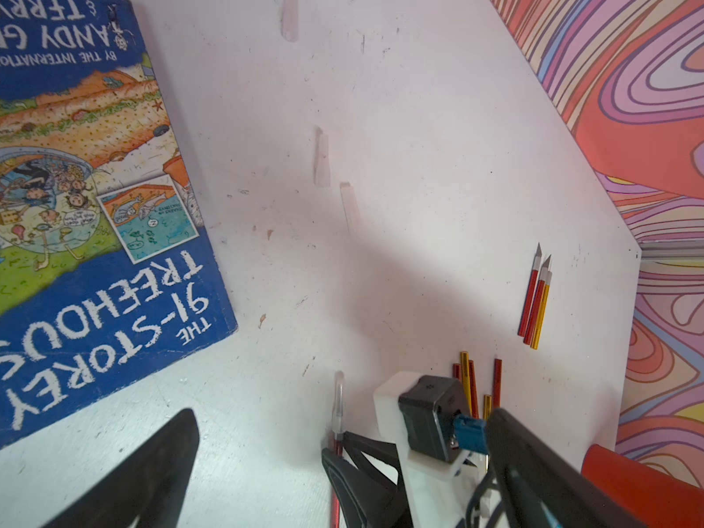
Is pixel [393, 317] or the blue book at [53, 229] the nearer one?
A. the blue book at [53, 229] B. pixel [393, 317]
A.
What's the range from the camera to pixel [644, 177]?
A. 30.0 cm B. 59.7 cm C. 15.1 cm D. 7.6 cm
B.
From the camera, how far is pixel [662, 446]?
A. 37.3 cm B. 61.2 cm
B.
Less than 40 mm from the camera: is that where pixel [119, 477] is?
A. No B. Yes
A.
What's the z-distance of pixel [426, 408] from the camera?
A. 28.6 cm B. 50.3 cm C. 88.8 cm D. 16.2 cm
D.
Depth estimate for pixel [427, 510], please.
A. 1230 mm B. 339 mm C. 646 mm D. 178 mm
D.
